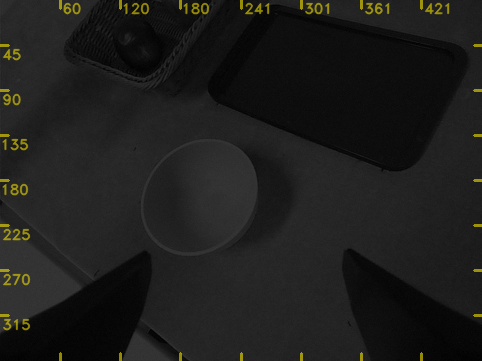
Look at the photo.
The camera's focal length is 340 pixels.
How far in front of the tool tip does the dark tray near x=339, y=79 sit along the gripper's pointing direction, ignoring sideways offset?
30.7 centimeters
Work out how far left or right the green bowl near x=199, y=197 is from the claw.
5.3 centimeters to the left
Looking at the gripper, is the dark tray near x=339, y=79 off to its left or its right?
right
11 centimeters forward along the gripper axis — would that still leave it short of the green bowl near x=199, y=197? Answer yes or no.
yes
